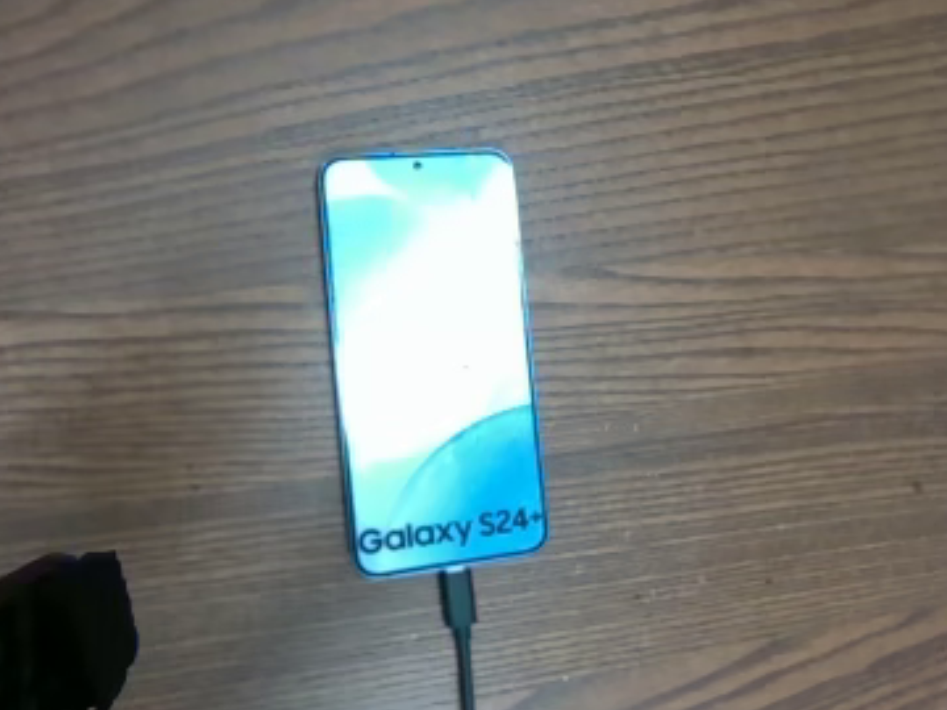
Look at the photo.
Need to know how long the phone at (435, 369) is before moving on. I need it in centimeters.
15.8 centimeters.
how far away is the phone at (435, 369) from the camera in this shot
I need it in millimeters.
325 millimeters.
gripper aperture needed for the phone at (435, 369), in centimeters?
7.4 centimeters.
